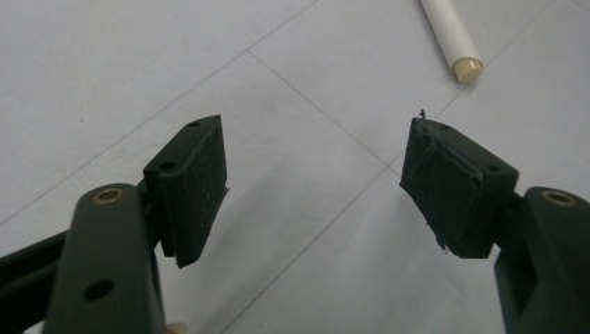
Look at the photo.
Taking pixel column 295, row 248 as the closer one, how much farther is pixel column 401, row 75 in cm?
By about 3.1 cm.
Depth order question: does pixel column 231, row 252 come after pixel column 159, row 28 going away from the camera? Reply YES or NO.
NO.
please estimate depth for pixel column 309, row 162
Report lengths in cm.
Pixel column 309, row 162 sits about 12.9 cm away.
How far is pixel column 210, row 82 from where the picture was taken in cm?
14.9 cm, roughly.
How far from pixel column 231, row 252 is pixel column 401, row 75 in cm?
Roughly 11.2 cm.
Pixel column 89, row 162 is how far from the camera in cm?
That's 13.3 cm.
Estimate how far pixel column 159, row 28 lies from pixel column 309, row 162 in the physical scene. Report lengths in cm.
That's roughly 11.6 cm.
